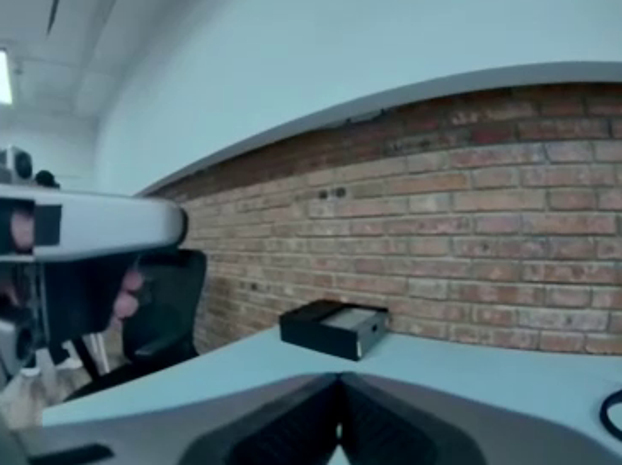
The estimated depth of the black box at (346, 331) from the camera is 0.566 meters.
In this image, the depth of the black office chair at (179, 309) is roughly 0.947 meters.
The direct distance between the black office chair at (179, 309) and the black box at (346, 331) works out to 0.798 meters.
